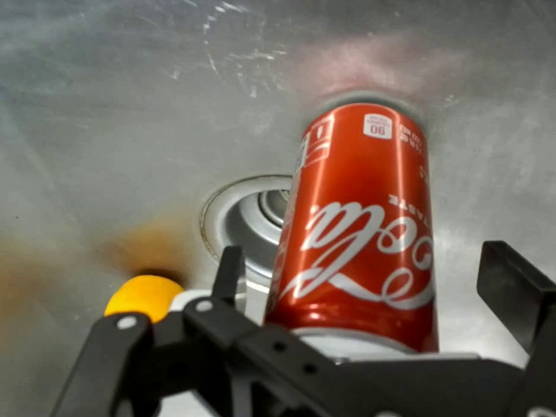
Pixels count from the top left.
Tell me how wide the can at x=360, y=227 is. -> It's about 0.052m across.
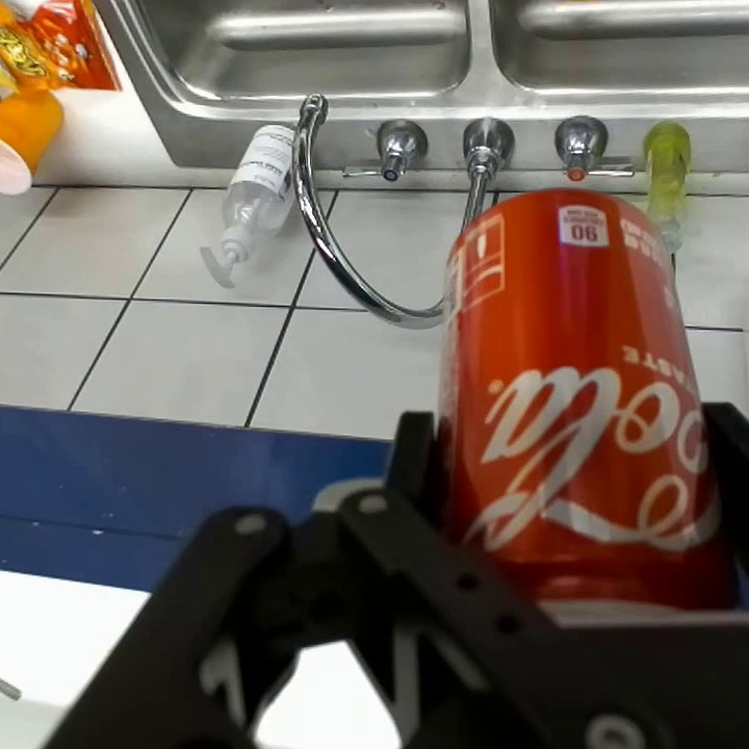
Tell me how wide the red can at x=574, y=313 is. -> It's about 0.052m across.
